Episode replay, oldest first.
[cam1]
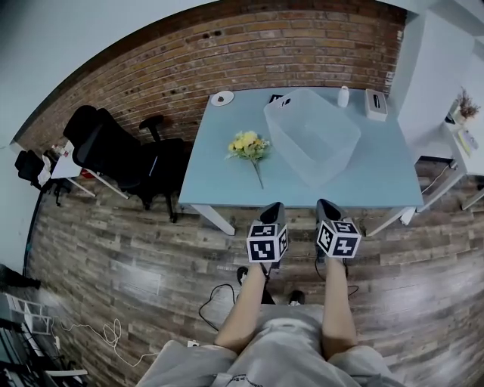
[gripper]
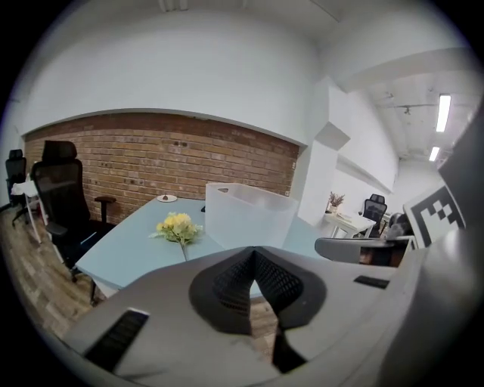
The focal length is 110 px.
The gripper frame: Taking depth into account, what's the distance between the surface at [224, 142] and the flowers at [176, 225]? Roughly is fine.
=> 29 inches
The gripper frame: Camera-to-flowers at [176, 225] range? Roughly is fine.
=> 15 inches
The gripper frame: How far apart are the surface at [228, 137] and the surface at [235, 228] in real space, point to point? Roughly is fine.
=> 30 inches
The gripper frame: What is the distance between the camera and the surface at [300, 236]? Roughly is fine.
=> 24 inches
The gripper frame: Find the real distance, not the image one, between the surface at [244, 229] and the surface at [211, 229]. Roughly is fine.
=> 7 inches
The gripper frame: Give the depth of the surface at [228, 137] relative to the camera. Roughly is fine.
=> 34 inches
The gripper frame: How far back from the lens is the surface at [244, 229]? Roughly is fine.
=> 14 inches
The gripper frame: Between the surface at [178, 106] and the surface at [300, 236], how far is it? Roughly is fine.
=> 45 inches
